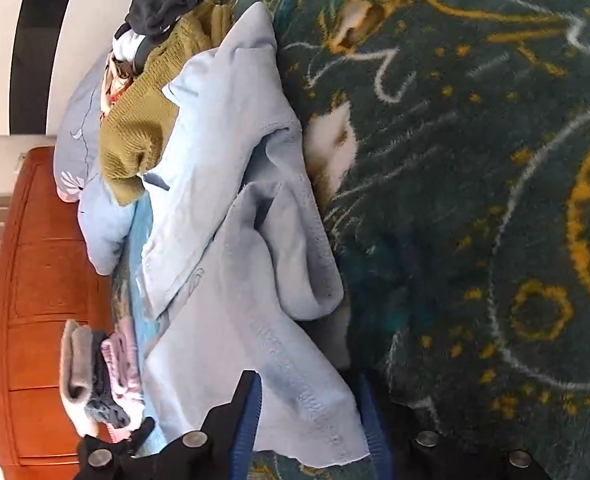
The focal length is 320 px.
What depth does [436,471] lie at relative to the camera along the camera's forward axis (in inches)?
2.12

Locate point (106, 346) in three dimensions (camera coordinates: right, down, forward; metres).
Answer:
(-0.435, 0.222, 0.608)

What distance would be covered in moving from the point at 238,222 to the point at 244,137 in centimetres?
5.4

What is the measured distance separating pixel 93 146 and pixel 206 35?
898 mm

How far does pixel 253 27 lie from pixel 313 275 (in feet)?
0.563

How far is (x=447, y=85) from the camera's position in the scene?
0.295 feet

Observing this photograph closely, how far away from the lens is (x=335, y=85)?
0.142 meters

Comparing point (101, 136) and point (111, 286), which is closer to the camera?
point (101, 136)

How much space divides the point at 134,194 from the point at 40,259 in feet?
3.368

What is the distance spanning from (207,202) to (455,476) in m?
0.224

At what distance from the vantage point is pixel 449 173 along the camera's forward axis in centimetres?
9.0

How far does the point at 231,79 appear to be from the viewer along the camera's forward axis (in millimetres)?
178

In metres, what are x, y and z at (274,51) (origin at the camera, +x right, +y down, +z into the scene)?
(-0.014, -0.124, 0.182)

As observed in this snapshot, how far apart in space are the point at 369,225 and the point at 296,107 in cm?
9.2

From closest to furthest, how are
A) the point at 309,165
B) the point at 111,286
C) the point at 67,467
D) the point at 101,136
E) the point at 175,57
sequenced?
the point at 309,165, the point at 175,57, the point at 101,136, the point at 67,467, the point at 111,286

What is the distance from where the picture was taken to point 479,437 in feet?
0.224

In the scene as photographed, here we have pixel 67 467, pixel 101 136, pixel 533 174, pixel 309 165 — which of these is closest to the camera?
pixel 533 174

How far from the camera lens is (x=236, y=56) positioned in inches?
6.92

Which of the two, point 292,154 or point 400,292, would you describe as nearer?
point 400,292

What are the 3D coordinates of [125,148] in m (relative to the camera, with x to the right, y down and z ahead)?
(-0.240, -0.141, 0.400)

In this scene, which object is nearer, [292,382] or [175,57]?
[292,382]

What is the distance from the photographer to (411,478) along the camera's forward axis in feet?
0.186

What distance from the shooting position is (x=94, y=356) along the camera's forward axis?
0.589 m
